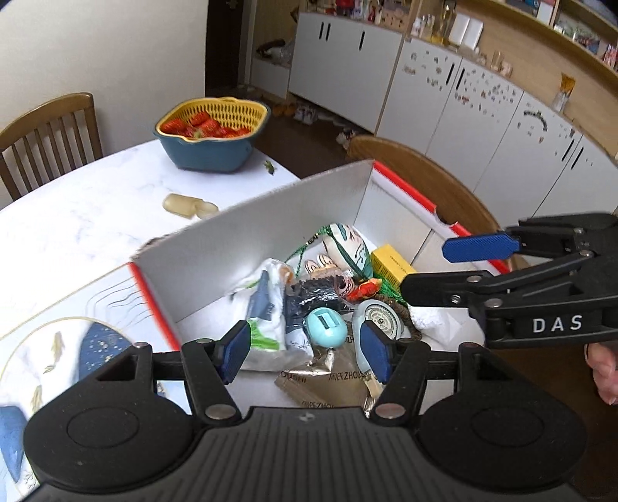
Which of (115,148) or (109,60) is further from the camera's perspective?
(115,148)

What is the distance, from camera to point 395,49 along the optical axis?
1468 millimetres

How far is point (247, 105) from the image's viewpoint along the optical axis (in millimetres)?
474

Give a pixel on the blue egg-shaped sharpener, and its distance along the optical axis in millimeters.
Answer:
(325, 326), 228 millimeters

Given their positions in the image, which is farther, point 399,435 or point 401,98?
point 401,98

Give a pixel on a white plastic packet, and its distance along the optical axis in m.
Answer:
(267,309), 0.227 m

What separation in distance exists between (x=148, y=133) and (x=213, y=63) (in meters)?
1.920

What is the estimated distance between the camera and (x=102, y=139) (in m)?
0.912

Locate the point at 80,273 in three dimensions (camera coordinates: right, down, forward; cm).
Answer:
(-28.5, 2.0, 28.3)

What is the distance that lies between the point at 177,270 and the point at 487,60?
7.020 ft

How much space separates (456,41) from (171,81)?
69.62 inches

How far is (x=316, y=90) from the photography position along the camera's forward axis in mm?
2133

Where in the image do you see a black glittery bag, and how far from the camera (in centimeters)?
(309, 295), 26.3 centimeters

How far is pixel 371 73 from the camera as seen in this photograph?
66.82 inches

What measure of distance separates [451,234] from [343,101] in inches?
82.81

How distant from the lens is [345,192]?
0.328 metres

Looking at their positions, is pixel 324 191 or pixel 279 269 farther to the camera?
pixel 324 191

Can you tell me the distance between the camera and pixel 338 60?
181.6cm

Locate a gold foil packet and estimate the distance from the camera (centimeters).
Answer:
(328,382), 22.0 centimeters

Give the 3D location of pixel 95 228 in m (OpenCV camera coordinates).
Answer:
(-0.299, -0.041, 0.331)

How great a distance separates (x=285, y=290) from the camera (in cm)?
25.8

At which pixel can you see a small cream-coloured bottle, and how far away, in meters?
(187, 205), 0.367 meters
